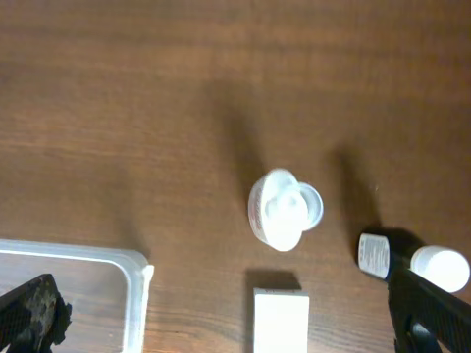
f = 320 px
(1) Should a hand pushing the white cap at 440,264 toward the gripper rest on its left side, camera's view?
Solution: no
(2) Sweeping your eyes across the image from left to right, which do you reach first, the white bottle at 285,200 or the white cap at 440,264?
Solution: the white bottle
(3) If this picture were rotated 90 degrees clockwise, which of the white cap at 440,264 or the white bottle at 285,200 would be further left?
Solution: the white cap
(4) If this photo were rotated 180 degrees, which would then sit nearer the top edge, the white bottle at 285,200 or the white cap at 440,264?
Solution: the white cap
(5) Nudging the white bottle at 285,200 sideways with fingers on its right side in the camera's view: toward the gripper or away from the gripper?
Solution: toward the gripper
